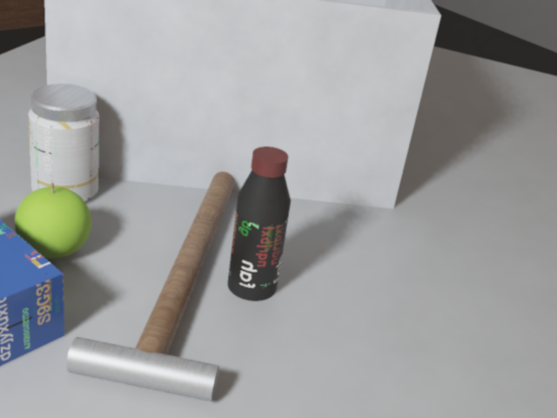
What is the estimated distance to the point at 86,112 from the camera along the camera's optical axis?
0.72m

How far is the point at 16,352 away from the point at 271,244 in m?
0.22

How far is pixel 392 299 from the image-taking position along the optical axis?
27.81 inches

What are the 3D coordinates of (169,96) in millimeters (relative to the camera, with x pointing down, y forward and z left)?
(-116, 776, 112)

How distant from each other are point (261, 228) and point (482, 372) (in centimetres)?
21.9

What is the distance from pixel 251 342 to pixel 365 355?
3.76 inches

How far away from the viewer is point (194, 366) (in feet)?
1.83

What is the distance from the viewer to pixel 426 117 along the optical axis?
3.559ft

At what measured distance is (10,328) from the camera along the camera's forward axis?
1.831ft

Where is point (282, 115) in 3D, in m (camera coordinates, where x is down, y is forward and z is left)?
(-0.097, 0.789, -0.004)

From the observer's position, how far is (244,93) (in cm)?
77.6

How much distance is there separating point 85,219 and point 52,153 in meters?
0.09

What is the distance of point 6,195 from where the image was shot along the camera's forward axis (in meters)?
0.77

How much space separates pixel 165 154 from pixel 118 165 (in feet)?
0.18

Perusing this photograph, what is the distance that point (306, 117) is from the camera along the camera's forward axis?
0.79 meters

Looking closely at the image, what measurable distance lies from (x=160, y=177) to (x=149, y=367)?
311mm

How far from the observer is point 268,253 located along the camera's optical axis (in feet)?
2.14

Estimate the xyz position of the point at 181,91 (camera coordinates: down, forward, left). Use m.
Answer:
(-0.120, 0.774, 0.099)
